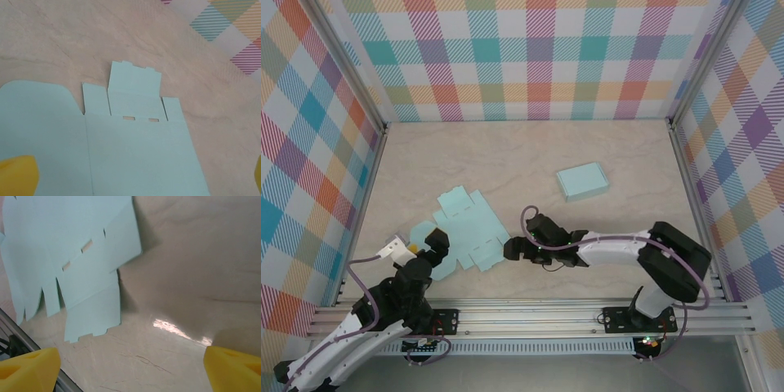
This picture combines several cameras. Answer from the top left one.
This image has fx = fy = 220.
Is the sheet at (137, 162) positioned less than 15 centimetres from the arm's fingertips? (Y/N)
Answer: N
